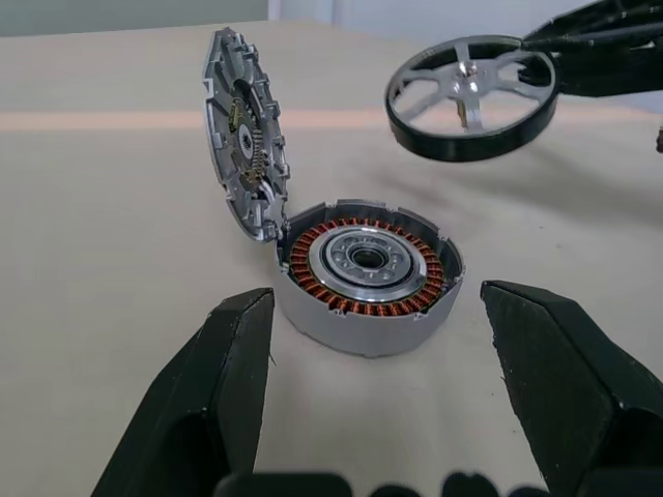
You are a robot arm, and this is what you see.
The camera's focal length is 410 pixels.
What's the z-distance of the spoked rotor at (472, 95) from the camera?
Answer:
18.5 cm
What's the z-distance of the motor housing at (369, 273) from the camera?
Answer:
15.7 cm
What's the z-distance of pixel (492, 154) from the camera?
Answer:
17.4 cm
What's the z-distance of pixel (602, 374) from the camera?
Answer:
6.3 cm
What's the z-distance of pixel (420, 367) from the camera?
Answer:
15.6 cm
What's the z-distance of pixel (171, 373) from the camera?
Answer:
6.8 cm
